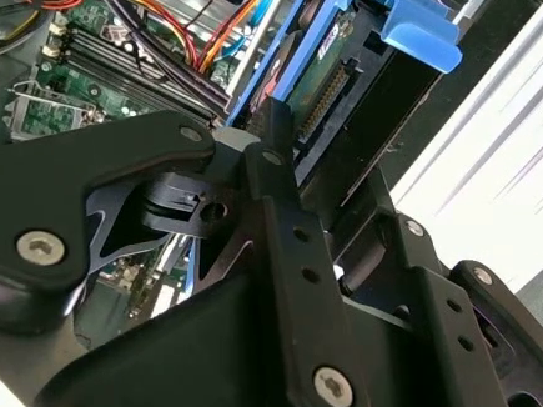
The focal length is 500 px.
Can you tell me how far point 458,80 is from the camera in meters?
0.23

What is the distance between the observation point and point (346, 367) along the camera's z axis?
0.227 feet

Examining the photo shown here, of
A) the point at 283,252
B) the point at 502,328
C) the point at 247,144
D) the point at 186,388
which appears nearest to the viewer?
the point at 186,388

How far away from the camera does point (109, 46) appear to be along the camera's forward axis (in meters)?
0.39

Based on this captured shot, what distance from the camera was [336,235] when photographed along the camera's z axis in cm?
13.9

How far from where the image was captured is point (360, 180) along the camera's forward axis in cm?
13.9

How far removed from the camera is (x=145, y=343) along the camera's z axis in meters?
0.07

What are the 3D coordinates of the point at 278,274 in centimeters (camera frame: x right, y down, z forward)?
(0.1, 1.1, 7.9)

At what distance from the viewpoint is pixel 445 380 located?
0.08 metres

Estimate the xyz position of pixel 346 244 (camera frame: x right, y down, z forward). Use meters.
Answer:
(0.020, 0.011, 0.135)

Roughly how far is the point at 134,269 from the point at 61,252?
45.6 cm

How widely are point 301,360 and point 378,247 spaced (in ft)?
0.20

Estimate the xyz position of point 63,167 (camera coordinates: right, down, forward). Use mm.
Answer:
(-35, -6, 83)

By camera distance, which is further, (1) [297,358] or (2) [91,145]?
(2) [91,145]

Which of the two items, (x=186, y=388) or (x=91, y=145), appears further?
(x=91, y=145)

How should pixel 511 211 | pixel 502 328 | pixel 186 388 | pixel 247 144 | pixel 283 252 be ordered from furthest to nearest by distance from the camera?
pixel 511 211 → pixel 247 144 → pixel 502 328 → pixel 283 252 → pixel 186 388

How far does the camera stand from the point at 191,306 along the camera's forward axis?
0.07m

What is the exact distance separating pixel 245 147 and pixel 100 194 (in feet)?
0.15

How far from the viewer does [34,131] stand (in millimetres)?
444

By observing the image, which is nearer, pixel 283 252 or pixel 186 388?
pixel 186 388

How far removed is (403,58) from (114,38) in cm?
31.6

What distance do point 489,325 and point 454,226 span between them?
1.342 feet
